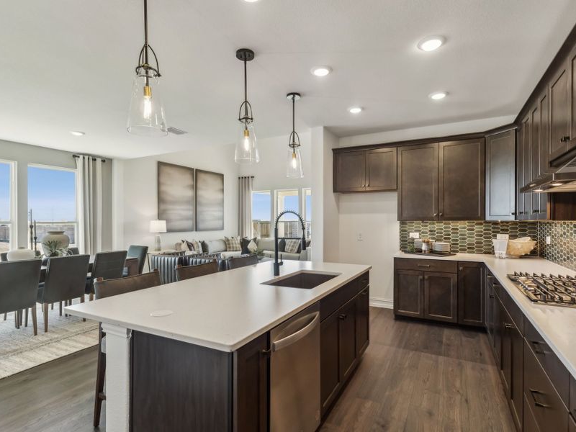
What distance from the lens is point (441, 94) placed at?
3218mm

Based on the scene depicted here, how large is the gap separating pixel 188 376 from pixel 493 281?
2.81 metres

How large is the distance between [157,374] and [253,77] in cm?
243

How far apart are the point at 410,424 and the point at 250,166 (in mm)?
8776

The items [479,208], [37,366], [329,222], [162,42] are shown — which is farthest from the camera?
[329,222]

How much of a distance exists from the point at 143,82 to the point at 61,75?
1.79 m

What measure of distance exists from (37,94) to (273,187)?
6.77 m

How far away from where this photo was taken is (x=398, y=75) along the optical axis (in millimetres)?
2788

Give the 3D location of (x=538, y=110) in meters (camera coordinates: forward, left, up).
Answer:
(2.58, -2.10, 0.89)

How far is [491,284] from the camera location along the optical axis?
300 cm

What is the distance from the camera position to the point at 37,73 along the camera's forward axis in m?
2.74

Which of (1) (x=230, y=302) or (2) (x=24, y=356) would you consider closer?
(1) (x=230, y=302)

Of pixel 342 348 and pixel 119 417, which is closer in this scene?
pixel 119 417

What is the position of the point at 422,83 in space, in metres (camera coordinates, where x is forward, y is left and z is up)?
(2.93, -1.28, 1.26)

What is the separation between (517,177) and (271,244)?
6.45 metres

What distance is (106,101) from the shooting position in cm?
340

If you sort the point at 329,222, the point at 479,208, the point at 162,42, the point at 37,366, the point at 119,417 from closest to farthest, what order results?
1. the point at 119,417
2. the point at 162,42
3. the point at 37,366
4. the point at 479,208
5. the point at 329,222

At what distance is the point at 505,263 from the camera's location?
320cm

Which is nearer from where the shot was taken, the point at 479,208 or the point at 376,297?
the point at 479,208

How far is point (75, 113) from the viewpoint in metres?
3.76

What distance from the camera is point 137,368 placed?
4.85ft

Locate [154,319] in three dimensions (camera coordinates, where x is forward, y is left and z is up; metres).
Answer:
(1.48, 0.63, -0.49)

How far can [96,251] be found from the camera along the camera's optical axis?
20.6ft
